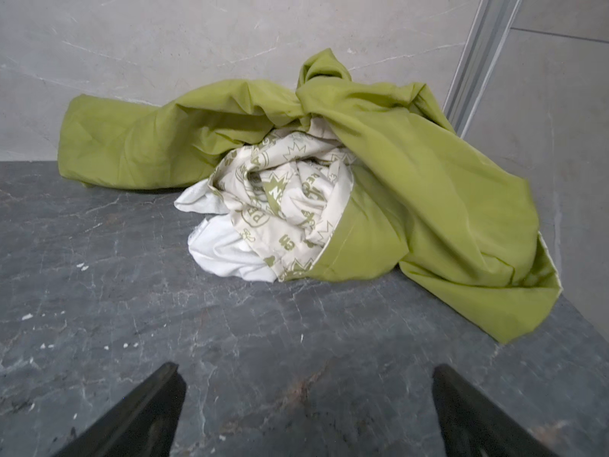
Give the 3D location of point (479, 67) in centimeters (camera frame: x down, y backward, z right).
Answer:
(-23.3, -39.3, 27.2)

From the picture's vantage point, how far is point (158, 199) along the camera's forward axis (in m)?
0.336

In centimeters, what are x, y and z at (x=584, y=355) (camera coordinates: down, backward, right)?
(9.7, -20.5, 22.8)

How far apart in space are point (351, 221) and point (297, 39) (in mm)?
296

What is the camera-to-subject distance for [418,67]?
1.334 ft

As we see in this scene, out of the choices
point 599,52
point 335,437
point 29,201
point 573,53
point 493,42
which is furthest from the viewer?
point 493,42

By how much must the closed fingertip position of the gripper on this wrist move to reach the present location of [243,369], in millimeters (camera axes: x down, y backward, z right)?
(46, -95, -45)

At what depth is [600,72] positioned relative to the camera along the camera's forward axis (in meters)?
0.263

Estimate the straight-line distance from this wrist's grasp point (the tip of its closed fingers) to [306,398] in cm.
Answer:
10.2

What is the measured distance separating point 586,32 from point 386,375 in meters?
0.396

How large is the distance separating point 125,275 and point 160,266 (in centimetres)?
3.1

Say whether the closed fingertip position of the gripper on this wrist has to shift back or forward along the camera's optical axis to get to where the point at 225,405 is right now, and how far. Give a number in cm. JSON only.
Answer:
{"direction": "forward", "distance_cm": 7.8}

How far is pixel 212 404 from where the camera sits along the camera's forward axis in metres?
0.173

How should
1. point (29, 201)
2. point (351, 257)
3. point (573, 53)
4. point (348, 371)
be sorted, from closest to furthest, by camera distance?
point (348, 371), point (351, 257), point (573, 53), point (29, 201)

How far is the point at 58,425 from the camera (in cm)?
16.2

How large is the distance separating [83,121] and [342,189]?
351mm

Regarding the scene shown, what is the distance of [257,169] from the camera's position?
226mm

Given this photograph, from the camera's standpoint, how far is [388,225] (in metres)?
0.219

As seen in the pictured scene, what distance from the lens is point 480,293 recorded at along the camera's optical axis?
20.6 cm

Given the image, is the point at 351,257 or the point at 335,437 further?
the point at 351,257

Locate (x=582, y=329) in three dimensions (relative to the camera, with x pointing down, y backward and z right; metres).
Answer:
(0.083, -0.222, 0.244)

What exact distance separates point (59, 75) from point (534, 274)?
0.621 m

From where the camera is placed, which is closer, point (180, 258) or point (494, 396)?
point (494, 396)

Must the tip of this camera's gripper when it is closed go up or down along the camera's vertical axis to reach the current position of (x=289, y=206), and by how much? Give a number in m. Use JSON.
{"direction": "up", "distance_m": 0.067}

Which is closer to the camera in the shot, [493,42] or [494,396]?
[494,396]

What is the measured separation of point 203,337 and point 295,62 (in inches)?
14.48

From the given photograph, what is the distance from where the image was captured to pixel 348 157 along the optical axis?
0.803ft
